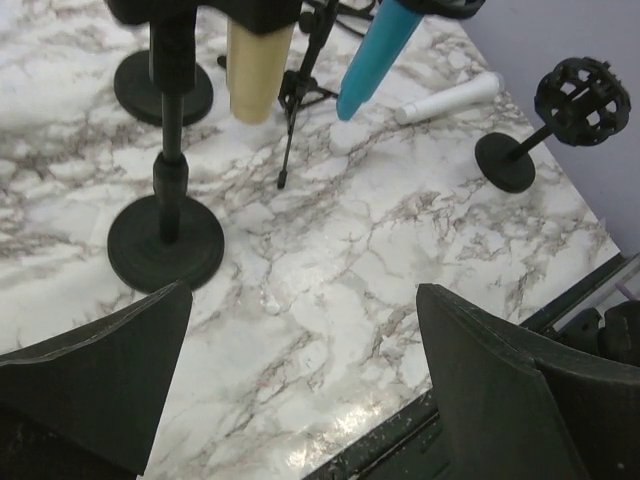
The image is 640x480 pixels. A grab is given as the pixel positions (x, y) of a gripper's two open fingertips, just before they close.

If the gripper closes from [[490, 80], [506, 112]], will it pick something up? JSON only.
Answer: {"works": false, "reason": "slips"}

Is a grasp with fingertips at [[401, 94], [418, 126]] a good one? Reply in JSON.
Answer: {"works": false, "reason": "off_balance"}

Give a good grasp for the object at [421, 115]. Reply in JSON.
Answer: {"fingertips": [[436, 87], [460, 121]]}

